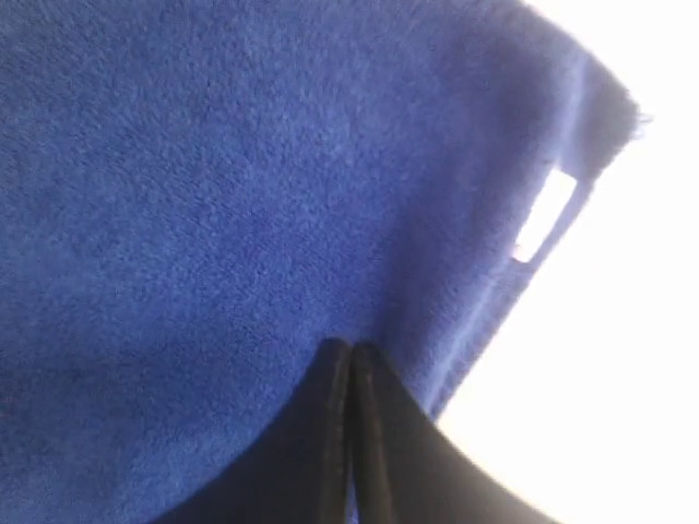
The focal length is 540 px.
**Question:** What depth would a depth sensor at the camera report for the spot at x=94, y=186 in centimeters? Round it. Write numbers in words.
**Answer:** Twelve centimetres.

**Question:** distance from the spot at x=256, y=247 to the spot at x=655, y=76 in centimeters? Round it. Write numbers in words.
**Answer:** Twelve centimetres.

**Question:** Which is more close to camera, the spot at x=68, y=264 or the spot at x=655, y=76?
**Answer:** The spot at x=68, y=264.

